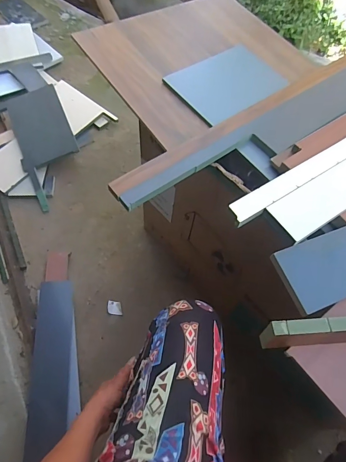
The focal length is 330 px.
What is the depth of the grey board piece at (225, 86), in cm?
71.4
